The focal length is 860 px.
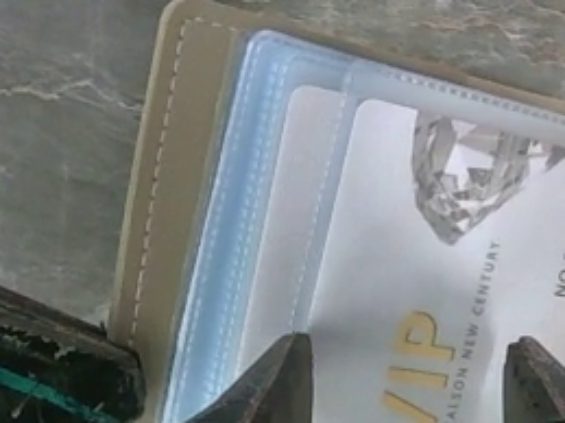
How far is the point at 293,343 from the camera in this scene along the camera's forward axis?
14.3 cm

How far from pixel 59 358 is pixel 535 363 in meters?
0.073

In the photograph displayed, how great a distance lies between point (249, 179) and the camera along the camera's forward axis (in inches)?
5.73

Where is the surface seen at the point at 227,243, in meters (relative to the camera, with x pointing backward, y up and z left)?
(-0.147, -0.005, 0.009)

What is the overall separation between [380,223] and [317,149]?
0.058 ft

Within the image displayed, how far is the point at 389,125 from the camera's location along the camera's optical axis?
15.0 cm

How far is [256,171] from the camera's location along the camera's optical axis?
0.477 ft

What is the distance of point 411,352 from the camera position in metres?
0.159

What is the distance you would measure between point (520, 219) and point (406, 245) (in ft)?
0.074

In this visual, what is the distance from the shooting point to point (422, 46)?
18.2 cm

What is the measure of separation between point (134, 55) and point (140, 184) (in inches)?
2.59

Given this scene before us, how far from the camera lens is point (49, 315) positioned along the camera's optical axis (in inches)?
5.59

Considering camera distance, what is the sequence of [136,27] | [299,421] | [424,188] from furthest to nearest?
[136,27] > [424,188] > [299,421]

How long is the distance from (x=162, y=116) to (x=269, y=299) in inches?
1.40

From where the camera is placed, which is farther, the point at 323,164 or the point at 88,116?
the point at 88,116

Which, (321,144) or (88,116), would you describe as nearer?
(321,144)

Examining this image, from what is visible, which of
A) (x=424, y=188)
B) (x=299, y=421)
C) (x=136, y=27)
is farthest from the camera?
(x=136, y=27)

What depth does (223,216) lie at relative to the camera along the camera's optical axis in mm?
146

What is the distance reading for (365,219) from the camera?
15.2 centimetres

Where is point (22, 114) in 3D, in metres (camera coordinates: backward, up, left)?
(-0.210, 0.022, 0.059)

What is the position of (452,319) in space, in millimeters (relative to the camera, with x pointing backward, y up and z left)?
(-158, -20, -32)

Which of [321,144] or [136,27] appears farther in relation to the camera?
[136,27]

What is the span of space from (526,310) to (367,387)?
3.4cm
